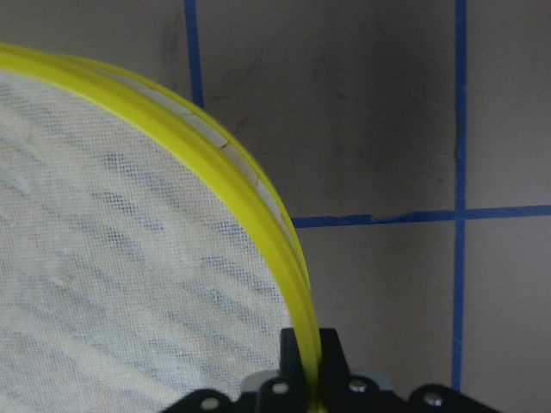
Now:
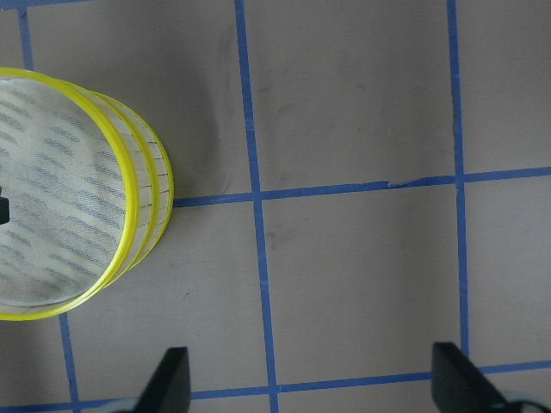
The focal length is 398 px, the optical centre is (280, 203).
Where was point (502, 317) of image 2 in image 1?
[501, 378]
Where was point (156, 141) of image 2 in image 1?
hidden
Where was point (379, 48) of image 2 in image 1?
[366, 48]
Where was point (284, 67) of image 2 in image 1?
[245, 69]
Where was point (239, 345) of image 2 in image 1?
hidden
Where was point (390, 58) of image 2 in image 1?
[380, 62]
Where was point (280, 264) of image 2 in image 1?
hidden
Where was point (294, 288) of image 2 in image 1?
hidden
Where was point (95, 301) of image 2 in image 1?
hidden
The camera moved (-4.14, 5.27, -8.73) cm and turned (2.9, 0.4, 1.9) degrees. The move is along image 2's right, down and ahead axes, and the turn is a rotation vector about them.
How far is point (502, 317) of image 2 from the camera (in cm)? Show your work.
In image 1: (501, 378)
Lens distortion: small
With the camera's turn undone = (501, 378) rotated by (-2.9, -0.4, -1.9) degrees = (509, 394)
Disparity in y = 394 - 317 = 77 px
Pixels from centre = 394 - 203 = 191 px
Depth = (focal length * move down - pixels from centre * move ahead) / disparity = (398 * 5.27 - 191 * (-8.73)) / 77 = (2097.46 - (-1667.43)) / 77 = 3764.89 / 77 = 48.9 cm
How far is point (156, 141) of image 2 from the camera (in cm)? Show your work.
In image 1: hidden, so can't triangulate
Depth: about 44.0 cm
